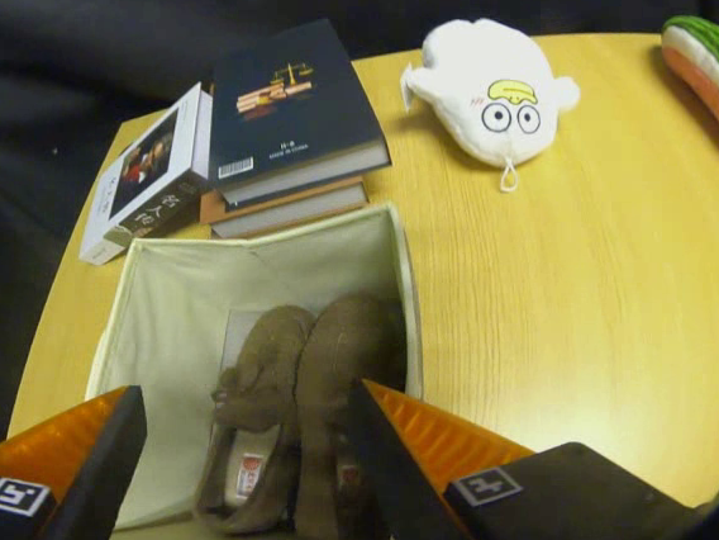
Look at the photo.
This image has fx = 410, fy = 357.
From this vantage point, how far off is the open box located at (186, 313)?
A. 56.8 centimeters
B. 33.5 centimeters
B

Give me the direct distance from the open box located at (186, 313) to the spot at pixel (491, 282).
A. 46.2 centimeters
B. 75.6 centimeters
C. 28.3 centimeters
C

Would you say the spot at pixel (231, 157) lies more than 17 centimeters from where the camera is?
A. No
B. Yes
B

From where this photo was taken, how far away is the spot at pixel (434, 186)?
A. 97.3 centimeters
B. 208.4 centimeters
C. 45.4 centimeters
C

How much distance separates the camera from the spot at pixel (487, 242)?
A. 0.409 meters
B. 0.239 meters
A

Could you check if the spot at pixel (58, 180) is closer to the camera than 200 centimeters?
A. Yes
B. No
A

